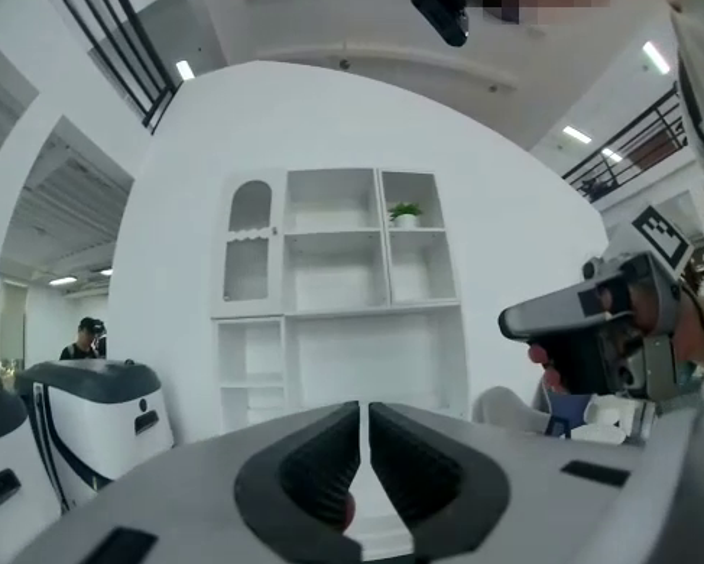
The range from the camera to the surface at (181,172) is 48.4 in.
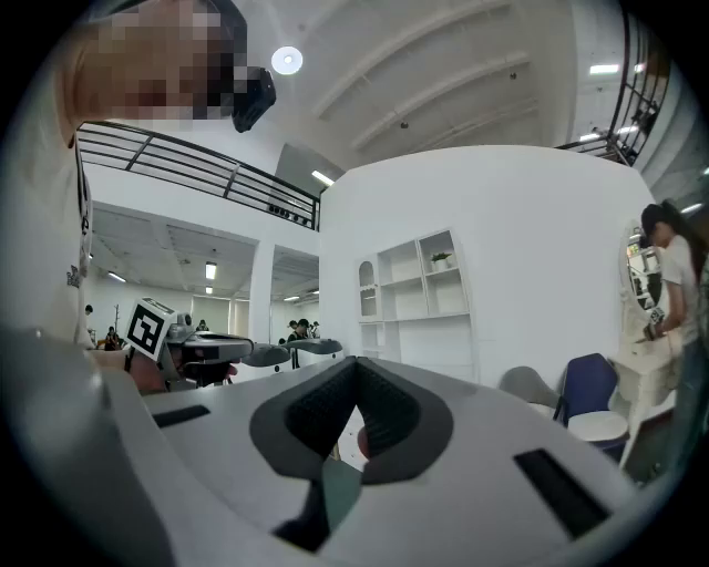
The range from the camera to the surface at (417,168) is 67.0 in.
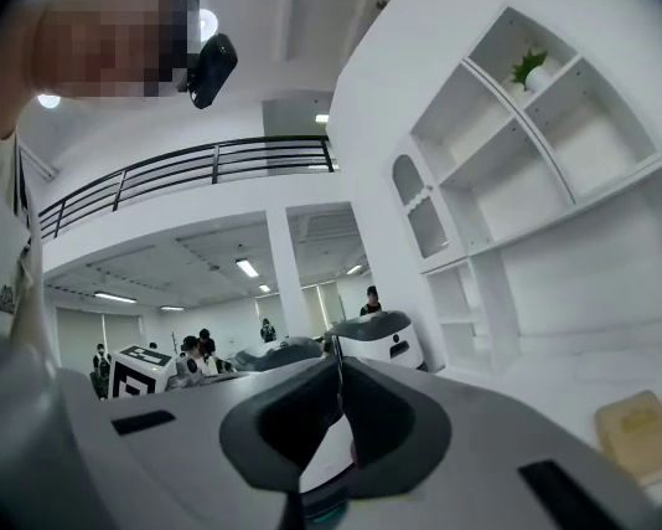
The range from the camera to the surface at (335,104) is 81.5 in.
